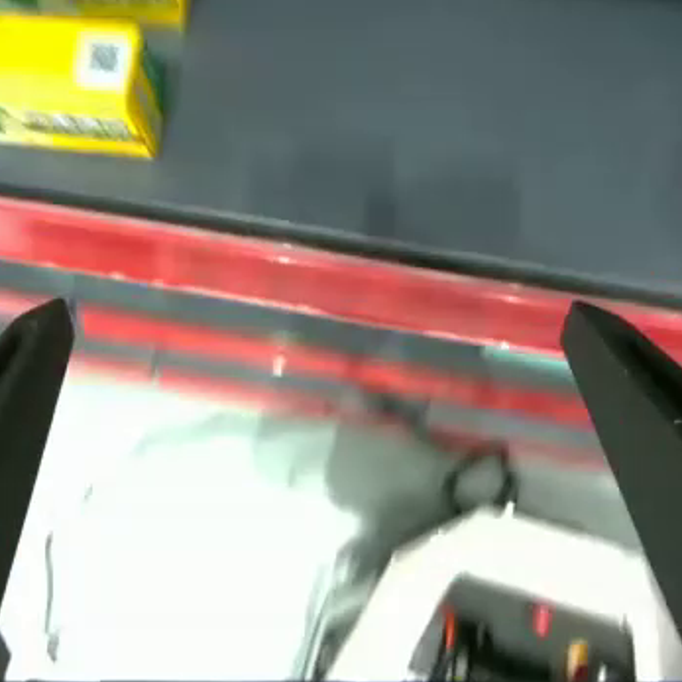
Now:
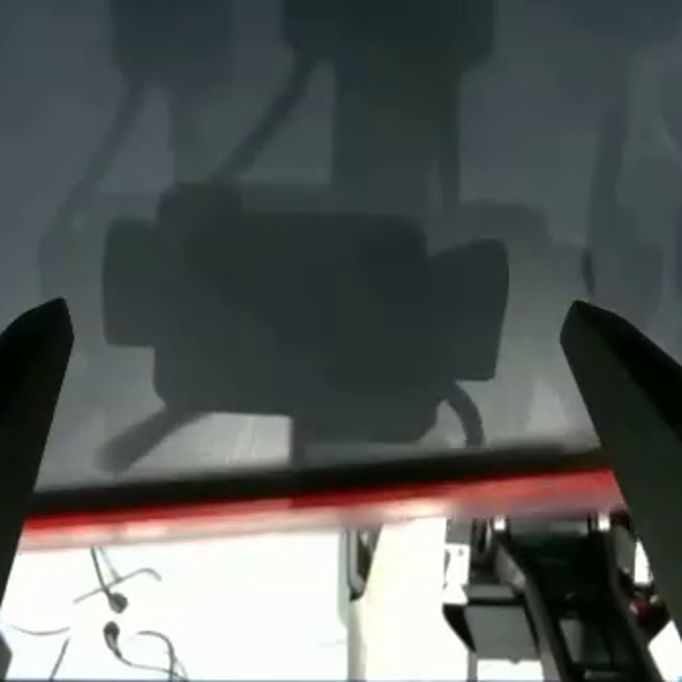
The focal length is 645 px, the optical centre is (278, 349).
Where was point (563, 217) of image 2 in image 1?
[652, 177]
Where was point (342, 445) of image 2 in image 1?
[503, 262]
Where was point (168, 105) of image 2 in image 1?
[459, 65]
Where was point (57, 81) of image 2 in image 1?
[405, 39]
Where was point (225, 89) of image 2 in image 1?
[491, 67]
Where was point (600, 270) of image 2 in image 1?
[667, 209]
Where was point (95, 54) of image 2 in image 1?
[429, 32]
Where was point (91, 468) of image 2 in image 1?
[351, 234]
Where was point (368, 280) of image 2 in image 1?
[541, 179]
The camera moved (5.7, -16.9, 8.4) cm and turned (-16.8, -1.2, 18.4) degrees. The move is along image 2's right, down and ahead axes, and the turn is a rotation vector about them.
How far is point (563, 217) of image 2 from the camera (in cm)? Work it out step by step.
Same point in image 1: (652, 177)
Lens distortion: small
Corrected for the turn = (652, 177) rotated by (16.8, 1.2, -18.4) degrees = (615, -192)
Shift in y = -192 − 217 = -409 px
Pixels from centre = -192 − 349 = -541 px
Depth = (focal length × move down − pixels from centre × move ahead) ÷ shift = (645 × (-16.9) − (-541) × 8.4) ÷ (-409) = (-10900.5 − (-4544.4)) ÷ (-409) = -6356.1 ÷ (-409) = 15.5 cm
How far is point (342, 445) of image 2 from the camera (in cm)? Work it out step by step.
Same point in image 1: (503, 262)
Lens distortion: small
Corrected for the turn = (503, 262) rotated by (16.8, 1.2, -18.4) degrees = (467, -23)
Shift in y = -23 − 445 = -468 px
Pixels from centre = -23 − 349 = -372 px
Depth = (focal length × move down − pixels from centre × move ahead) ÷ shift = (645 × (-16.9) − (-372) × 8.4) ÷ (-468) = (-10900.5 − (-3124.8)) ÷ (-468) = -7775.7 ÷ (-468) = 16.6 cm
